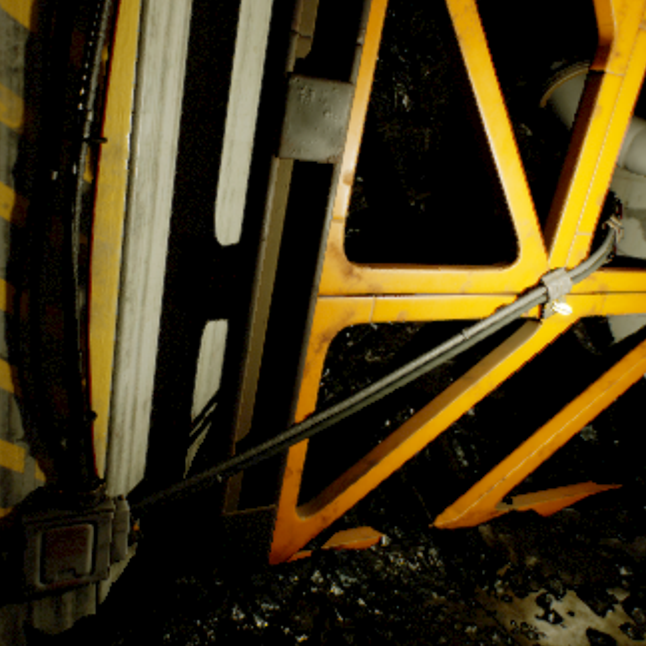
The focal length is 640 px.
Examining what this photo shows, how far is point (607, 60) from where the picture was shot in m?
4.78

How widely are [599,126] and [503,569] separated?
3.79 metres

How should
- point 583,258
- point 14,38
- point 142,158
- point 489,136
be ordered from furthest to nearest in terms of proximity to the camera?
1. point 583,258
2. point 489,136
3. point 142,158
4. point 14,38

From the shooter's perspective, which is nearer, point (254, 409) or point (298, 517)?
point (254, 409)

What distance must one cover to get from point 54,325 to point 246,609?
254cm

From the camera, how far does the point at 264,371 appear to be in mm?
4430

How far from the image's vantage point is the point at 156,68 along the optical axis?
128 inches

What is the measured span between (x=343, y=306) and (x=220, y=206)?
1161 millimetres

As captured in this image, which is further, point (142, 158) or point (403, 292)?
point (403, 292)

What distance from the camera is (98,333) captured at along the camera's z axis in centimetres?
355

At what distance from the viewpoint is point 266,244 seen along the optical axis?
3.86 metres

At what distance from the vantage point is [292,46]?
3.47 metres

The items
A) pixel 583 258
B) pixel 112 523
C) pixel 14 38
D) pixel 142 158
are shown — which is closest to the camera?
pixel 14 38

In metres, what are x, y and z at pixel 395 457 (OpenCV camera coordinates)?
(0.56, 1.08, 5.26)

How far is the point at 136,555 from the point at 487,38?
18.1 feet

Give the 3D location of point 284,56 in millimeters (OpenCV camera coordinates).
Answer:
(-227, -1471, 3470)

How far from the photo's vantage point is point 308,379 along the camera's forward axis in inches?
177

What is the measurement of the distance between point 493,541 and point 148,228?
4409 millimetres

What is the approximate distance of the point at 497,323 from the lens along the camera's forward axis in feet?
16.8

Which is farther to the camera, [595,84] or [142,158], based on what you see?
[595,84]

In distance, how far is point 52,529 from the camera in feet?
12.2

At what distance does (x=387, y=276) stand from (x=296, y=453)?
57.1 inches

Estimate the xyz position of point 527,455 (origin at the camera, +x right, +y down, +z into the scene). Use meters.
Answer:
(1.86, 1.22, 6.21)
